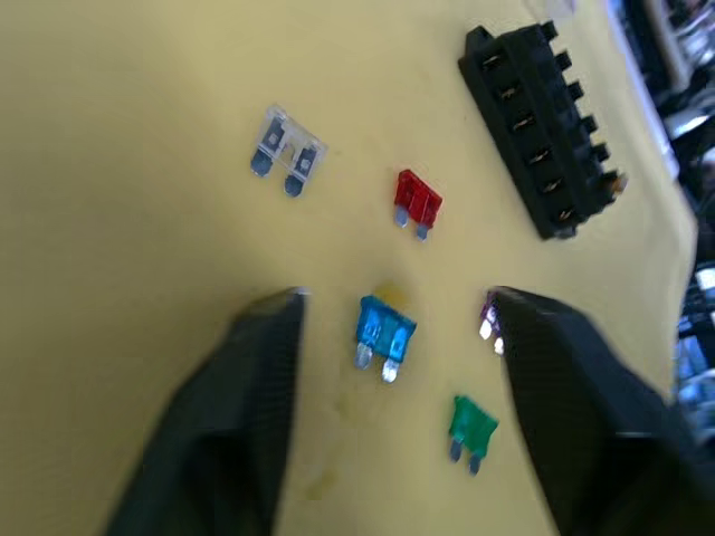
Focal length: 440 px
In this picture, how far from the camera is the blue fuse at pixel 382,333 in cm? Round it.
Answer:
11 cm
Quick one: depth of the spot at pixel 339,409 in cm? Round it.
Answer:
10 cm
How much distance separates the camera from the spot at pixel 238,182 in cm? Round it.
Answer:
10 cm
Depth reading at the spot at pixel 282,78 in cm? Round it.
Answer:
11 cm
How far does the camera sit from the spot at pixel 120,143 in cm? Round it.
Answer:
8 cm
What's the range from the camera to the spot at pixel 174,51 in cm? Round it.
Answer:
10 cm
